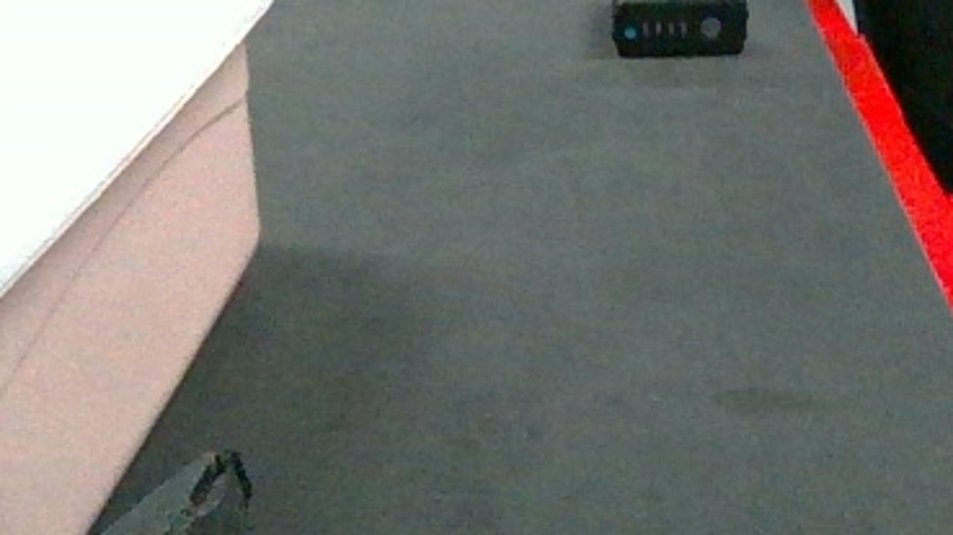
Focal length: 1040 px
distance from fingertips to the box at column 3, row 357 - 24.5cm.
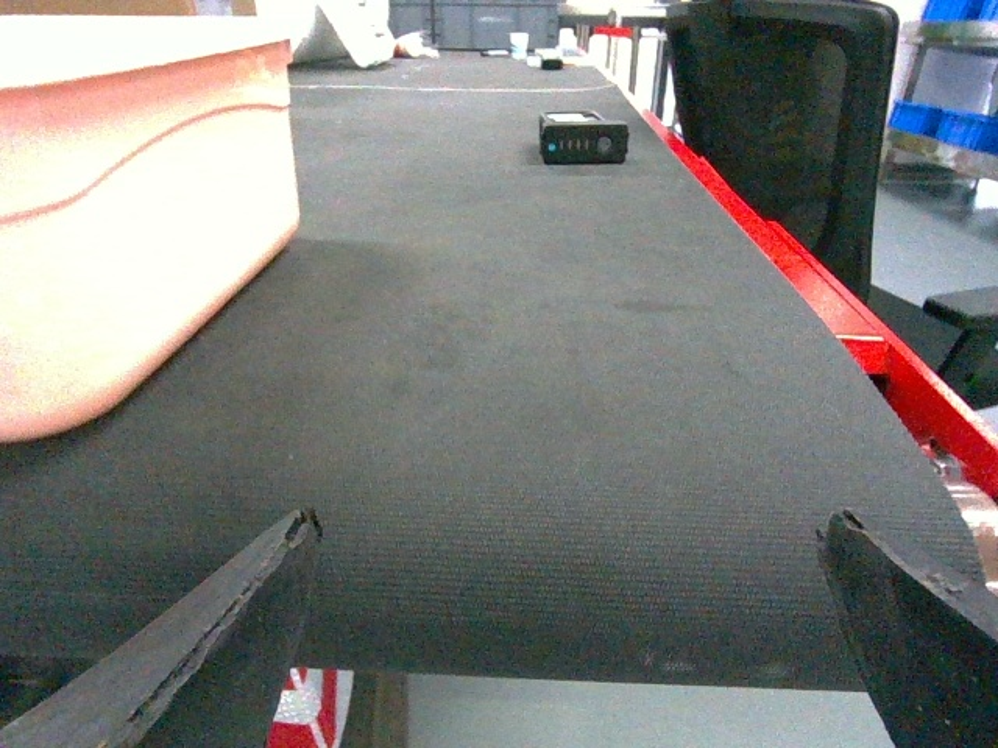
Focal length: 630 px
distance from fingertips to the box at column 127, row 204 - 24.8cm.
